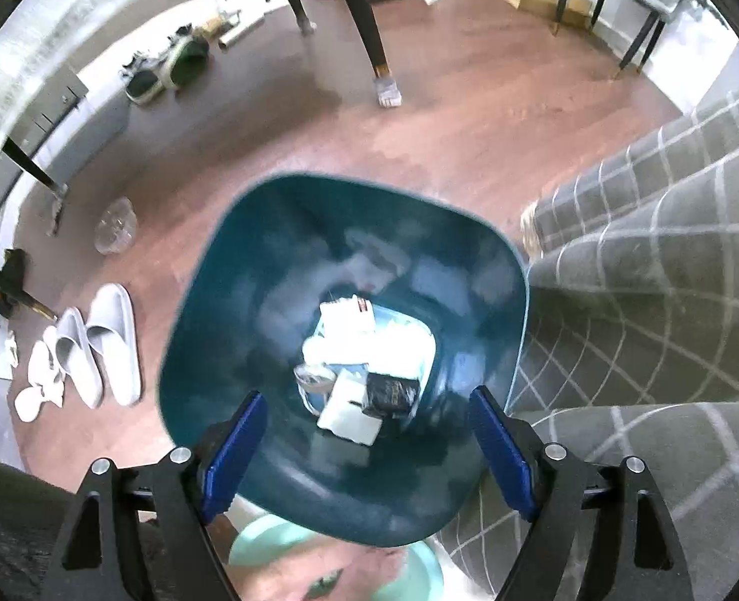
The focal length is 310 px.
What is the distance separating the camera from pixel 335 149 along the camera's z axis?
1.816 feet

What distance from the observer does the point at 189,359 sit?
7.87 inches

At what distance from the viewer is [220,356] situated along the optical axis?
0.244 meters

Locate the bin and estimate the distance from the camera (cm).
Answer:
(248, 280), 26.2 cm

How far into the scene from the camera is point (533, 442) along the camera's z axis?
73 millimetres

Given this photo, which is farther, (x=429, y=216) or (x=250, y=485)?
(x=429, y=216)

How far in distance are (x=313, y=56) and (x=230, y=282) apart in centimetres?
80.4

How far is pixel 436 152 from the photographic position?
1.768ft

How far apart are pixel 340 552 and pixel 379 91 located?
83.8 cm

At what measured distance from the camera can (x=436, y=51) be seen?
63.8cm

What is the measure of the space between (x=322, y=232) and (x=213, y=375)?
168 millimetres

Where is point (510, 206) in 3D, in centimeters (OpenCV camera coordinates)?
(25.8, -17.3, 50.1)

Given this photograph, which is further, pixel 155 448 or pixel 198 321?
pixel 155 448

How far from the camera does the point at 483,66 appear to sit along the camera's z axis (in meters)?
0.613

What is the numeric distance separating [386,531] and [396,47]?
99.4 centimetres

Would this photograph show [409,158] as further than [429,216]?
Yes

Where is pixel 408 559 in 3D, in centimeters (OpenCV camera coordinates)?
(5.9, 38.7, 33.6)

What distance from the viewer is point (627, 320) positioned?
141mm
